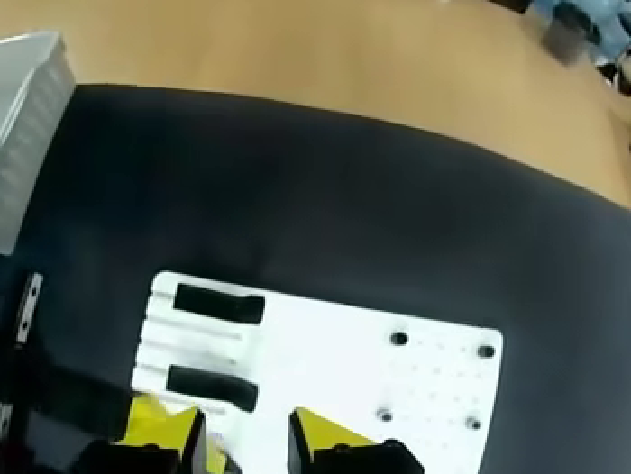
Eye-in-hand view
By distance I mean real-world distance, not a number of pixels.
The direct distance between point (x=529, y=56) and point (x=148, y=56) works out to one hundred sixty-seven centimetres.
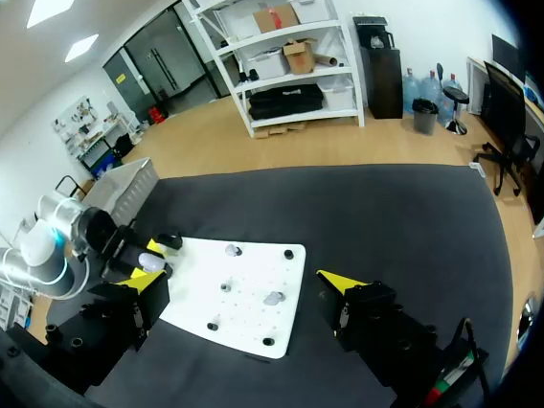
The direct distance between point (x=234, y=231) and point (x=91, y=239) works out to twenty-five centimetres.
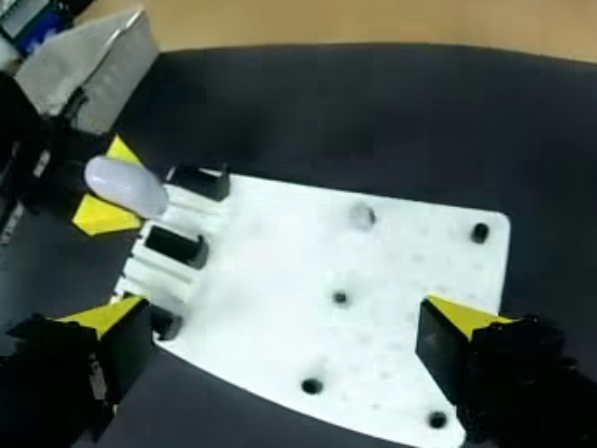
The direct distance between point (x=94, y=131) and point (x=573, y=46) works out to one hundred sixty-four centimetres.
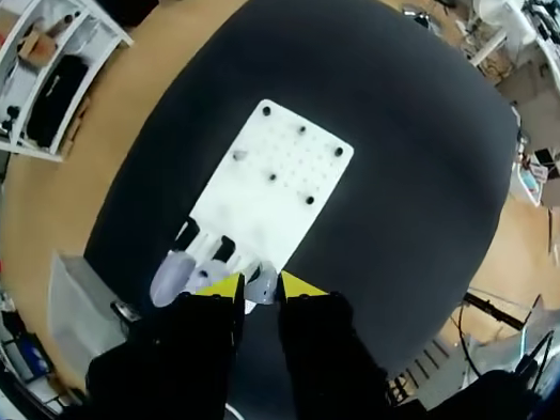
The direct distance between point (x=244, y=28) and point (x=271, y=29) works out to five centimetres.
